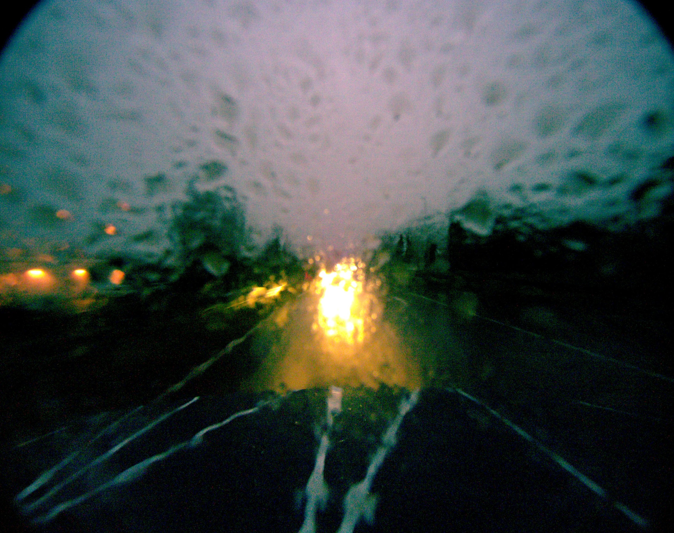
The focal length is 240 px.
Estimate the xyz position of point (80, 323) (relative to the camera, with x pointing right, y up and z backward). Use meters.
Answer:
(-17.35, -3.67, -15.95)

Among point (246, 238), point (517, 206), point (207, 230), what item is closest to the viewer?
point (207, 230)

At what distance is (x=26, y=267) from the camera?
2474 centimetres

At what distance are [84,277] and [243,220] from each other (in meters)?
34.7

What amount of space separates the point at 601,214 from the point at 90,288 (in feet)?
239

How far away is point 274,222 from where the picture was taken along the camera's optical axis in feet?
78.8

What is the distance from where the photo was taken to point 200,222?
35.9 ft

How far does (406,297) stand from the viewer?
1256 centimetres

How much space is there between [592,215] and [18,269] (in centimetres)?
7108

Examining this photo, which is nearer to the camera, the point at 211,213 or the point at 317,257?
the point at 211,213

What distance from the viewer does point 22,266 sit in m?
24.4

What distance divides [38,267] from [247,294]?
2545 centimetres

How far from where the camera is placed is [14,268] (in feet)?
77.8

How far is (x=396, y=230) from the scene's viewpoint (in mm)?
72880

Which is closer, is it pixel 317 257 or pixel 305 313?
pixel 305 313

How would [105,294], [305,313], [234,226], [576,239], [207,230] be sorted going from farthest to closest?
[576,239], [105,294], [234,226], [207,230], [305,313]

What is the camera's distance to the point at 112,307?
2072cm

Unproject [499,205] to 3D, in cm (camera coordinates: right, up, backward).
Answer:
(1190, 466, -1748)

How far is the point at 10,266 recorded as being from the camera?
2339 cm

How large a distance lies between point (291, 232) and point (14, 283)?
59.0 m

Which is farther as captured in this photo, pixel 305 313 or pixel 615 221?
pixel 615 221

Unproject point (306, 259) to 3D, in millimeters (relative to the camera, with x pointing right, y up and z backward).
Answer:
(-6338, 2031, -47964)

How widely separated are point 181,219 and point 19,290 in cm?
2879
